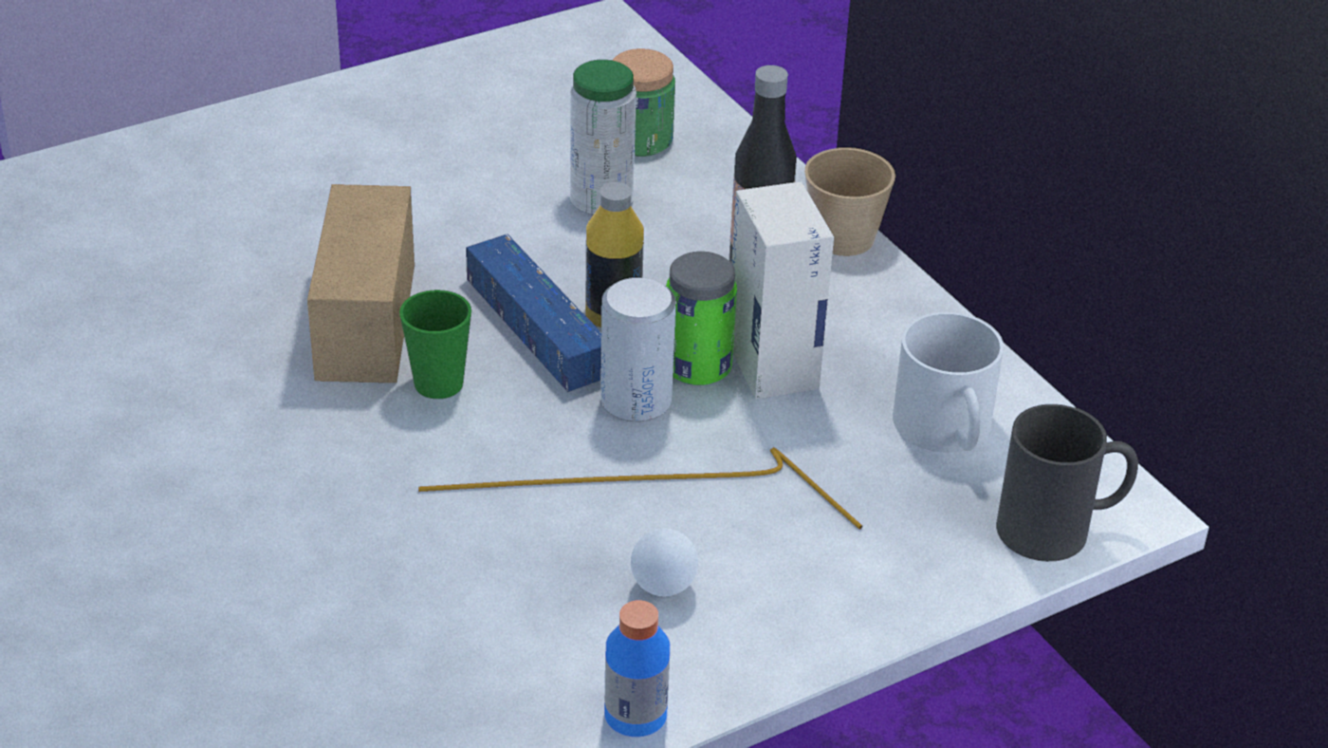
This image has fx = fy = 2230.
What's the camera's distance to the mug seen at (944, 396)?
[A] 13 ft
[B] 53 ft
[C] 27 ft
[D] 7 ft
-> D
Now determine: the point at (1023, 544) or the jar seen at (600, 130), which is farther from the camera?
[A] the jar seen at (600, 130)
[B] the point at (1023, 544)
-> A
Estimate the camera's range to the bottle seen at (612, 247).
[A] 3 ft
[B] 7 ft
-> B
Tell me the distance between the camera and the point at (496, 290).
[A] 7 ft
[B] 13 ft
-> A
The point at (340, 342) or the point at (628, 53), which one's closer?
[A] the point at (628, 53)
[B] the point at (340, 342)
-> B
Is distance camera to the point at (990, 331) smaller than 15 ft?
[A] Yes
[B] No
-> A
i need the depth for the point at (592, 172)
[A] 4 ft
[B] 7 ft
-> B
